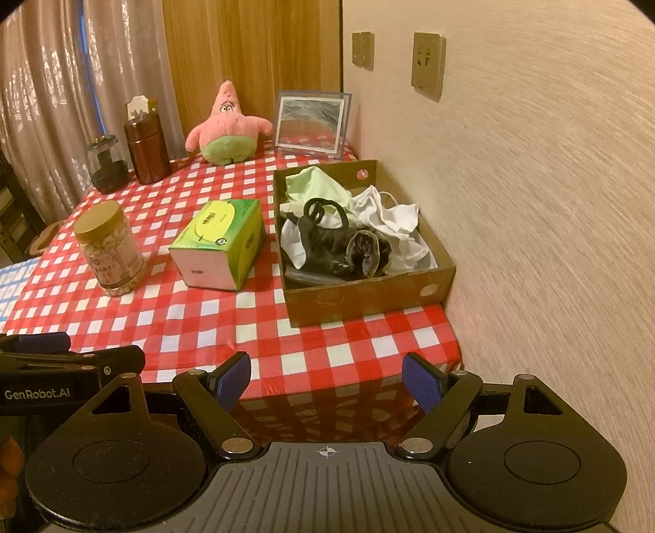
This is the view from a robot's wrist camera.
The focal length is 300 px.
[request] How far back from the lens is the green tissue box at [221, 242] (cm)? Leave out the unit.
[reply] 37.8
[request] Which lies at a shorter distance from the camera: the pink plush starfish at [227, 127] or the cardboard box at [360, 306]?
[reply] cardboard box
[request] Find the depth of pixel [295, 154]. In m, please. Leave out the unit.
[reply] 0.770
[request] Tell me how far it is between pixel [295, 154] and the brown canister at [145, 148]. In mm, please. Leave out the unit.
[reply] 423
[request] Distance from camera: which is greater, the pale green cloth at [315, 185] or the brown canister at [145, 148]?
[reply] brown canister
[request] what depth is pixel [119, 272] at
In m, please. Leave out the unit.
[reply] 0.415
